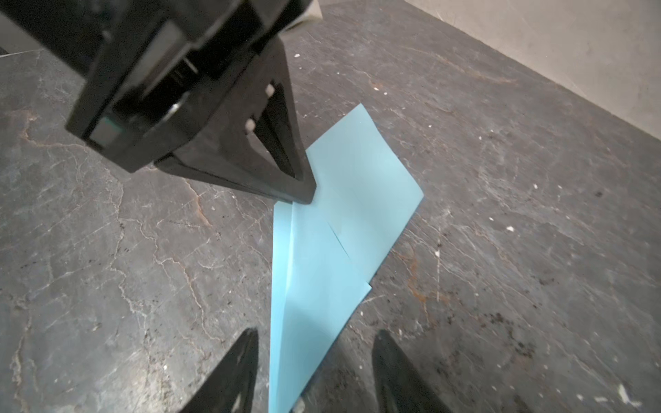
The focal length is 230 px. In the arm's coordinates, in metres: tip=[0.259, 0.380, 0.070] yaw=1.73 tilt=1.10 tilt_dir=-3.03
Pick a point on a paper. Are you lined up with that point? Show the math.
Paper: pixel (343, 229)
Spot straight below the gripper: (305, 354)
Offset right in the picture ≈ 0.026 m
Offset up in the picture ≈ 0.074 m
Picture right, in the arm's axes = (cos(yaw), sin(yaw)) = (cos(1.73), sin(1.73)) = (-0.159, 0.987)
Picture up, in the arm's axes = (-sin(yaw), cos(yaw)) = (-0.987, -0.159)
Move = offset right × picture right + offset up × picture up = 0.026 × (-0.159, 0.987) + 0.074 × (-0.987, -0.159) = (-0.077, 0.014) m
Target = tip + move = (0.259, 0.380) + (-0.077, 0.014) = (0.182, 0.394) m
Distance to move = √((-0.077)² + 0.014²) = 0.078 m
Lined up (within 0.02 m)? 0.078 ≥ 0.02, so no
